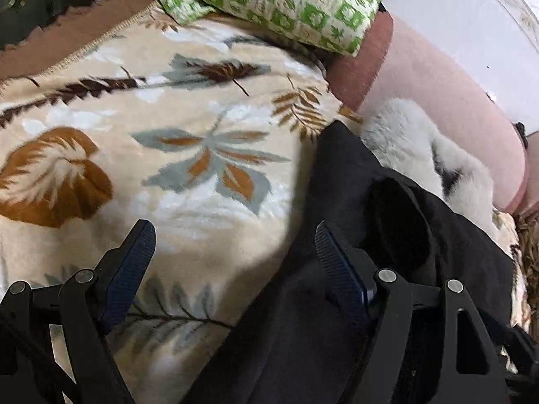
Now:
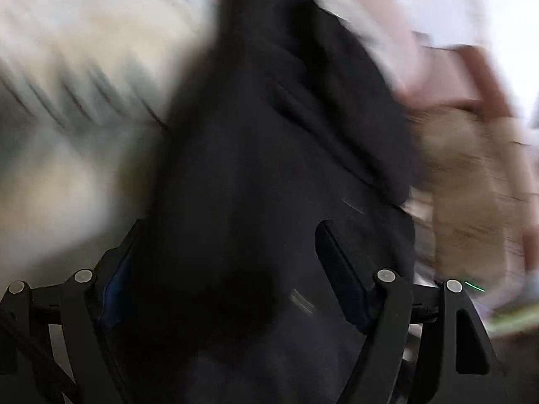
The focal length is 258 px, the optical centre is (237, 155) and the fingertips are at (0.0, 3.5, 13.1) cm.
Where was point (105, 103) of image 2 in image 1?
[177, 305]
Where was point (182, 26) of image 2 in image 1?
[253, 245]
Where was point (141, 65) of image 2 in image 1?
[209, 281]
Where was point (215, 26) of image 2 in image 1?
[288, 229]
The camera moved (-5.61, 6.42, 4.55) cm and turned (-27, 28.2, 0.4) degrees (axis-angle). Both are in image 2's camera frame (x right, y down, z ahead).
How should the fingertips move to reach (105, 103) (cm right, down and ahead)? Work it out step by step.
Match in image 1: (177, 305)
Lens distortion: too large to triangulate
Estimated depth ≈ 11.2 cm
Right of the camera ≈ -6.4 cm
Down from the camera ≈ -2.5 cm
Offset = (right, down, depth) − fingertips = (-6.4, -2.5, 11.2) − (0.0, 3.5, 13.1) = (-6.4, -6.0, -1.9) cm
Between the fingers? no
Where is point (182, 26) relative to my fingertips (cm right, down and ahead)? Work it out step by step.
Match in image 1: (253, 245)
Lens distortion: too large to triangulate
Estimated depth ≈ 16.1 cm
Right of the camera ≈ -3.8 cm
Down from the camera ≈ -9.0 cm
Offset = (right, down, depth) − fingertips = (-3.8, -9.0, 16.1) − (0.0, 3.5, 13.1) = (-3.8, -12.5, 3.0) cm
Between the fingers? no
